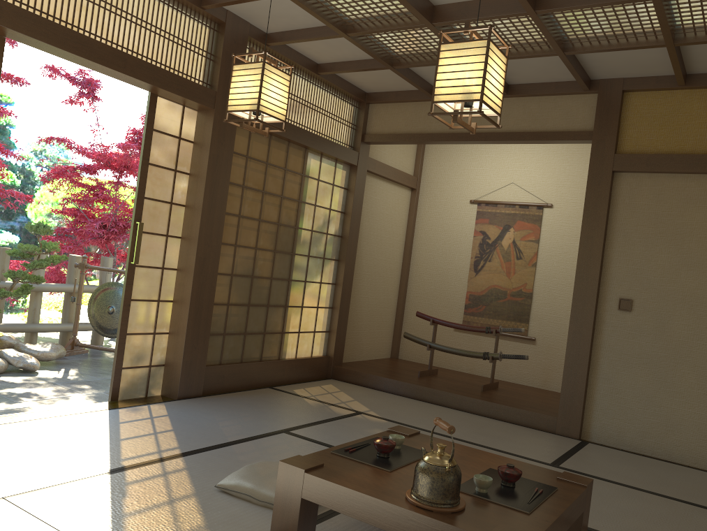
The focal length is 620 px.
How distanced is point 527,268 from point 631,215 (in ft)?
6.13

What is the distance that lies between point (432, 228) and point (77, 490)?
17.7ft

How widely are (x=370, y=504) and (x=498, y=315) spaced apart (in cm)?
499

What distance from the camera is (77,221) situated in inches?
331

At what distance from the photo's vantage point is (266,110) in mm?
3103

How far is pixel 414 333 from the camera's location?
754cm

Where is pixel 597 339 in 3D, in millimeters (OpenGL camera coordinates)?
(2021, -615, -5116)

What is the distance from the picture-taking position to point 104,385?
5.32 m

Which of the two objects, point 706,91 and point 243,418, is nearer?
point 243,418

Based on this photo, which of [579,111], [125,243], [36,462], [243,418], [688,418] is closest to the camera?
[36,462]

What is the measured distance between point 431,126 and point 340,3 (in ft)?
6.77

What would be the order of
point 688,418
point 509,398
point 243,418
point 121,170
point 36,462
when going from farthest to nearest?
1. point 121,170
2. point 509,398
3. point 688,418
4. point 243,418
5. point 36,462

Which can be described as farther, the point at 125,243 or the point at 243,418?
the point at 125,243

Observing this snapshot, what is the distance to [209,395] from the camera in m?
5.01

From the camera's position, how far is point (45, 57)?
9814 mm

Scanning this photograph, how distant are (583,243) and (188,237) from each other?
3218mm

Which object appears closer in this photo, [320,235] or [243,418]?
[243,418]

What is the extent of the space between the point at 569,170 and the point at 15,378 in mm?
5717

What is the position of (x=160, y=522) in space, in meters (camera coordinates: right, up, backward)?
(-0.80, -1.07, -2.58)

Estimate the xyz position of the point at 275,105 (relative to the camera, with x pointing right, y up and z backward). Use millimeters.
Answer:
(-398, 811, -3150)

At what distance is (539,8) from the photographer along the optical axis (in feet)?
12.7

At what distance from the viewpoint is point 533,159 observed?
6.90 m

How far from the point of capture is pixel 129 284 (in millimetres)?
4469
